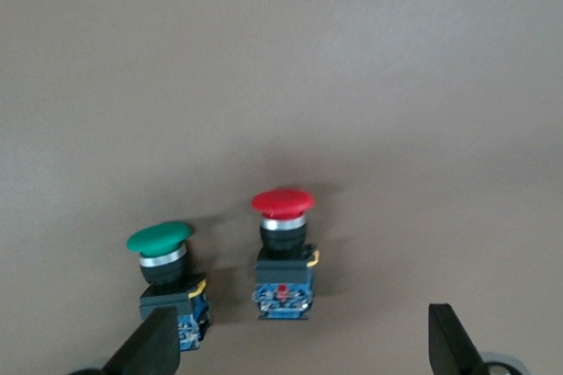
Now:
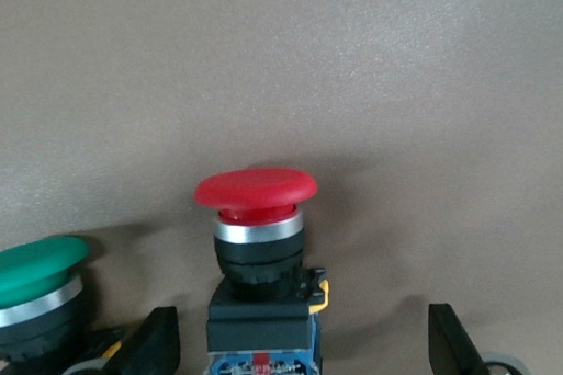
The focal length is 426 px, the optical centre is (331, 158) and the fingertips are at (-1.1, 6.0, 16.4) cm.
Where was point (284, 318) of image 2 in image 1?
[294, 268]
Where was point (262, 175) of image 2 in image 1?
[285, 195]
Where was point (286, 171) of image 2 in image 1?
[298, 192]
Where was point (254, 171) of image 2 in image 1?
[280, 192]
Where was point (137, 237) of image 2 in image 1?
[214, 224]
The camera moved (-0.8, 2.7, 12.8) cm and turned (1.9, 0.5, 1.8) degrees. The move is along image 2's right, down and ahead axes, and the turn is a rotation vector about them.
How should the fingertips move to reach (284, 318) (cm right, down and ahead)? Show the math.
Same point in image 1: (294, 268)
Lens distortion: small
Corrected for the turn = (294, 268) rotated by (-1.9, -0.5, -1.8) degrees = (294, 284)
Disparity in y = 284 − 318 = -34 px
Pixels from centre = 284 − 158 = 126 px
Depth = (focal length × move down − pixels from centre × move ahead) ÷ disparity = (426 × 2.7 − 126 × 12.8) ÷ (-34) = (1150.2 − 1612.8) ÷ (-34) = -462.6 ÷ (-34) = 13.6 cm
Right of the camera = (x − centre x) × depth ÷ focal length = (284 − 331) × 13.6 ÷ 426 = -1.5 cm
Down from the camera = (y − centre y) × depth ÷ focal length = (318 − 158) × 13.6 ÷ 426 = 5.1 cm
From the fingertips = (right, down, depth) − fingertips = (-1.5, 5.1, 13.6) − (-1.1, 6.0, 16.4) = (-0.4, -0.9, -2.8) cm
Would the fingertips close on that exact spot? maybe
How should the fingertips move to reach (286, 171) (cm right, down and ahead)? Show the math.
Same point in image 1: (298, 192)
Lens distortion: small
Corrected for the turn = (298, 192) rotated by (-1.9, -0.5, -1.8) degrees = (295, 207)
Disparity in y = 207 − 171 = 36 px
Pixels from centre = 207 − 158 = 49 px
Depth = (focal length × move down − pixels from centre × move ahead) ÷ disparity = (426 × 2.7 − 49 × 12.8) ÷ 36 = (1150.2 − 627.2) ÷ 36 = 523 ÷ 36 = 14.5 cm
Right of the camera = (x − centre x) × depth ÷ focal length = (286 − 331) × 14.5 ÷ 426 = -1.5 cm
Down from the camera = (y − centre y) × depth ÷ focal length = (171 − 158) × 14.5 ÷ 426 = 0.4 cm
From the fingertips = (right, down, depth) − fingertips = (-1.5, 0.4, 14.5) − (-1.1, 6.0, 16.4) = (-0.4, -5.6, -1.9) cm
Would the fingertips close on that exact spot? no
